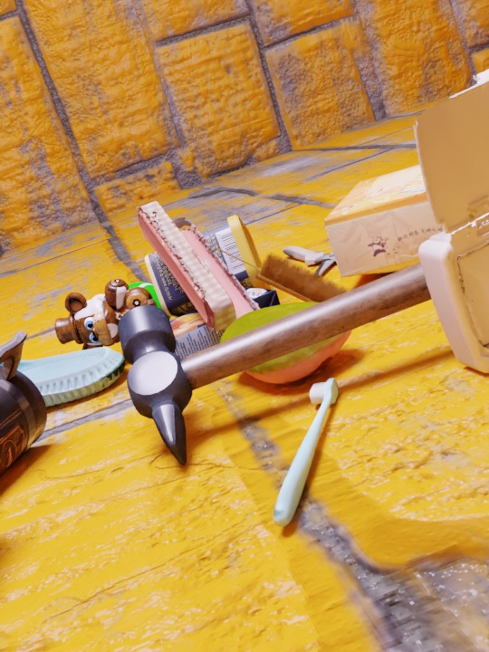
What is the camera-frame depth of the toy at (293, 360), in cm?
65.7
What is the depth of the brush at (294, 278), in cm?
78.5
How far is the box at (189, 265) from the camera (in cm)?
76.1
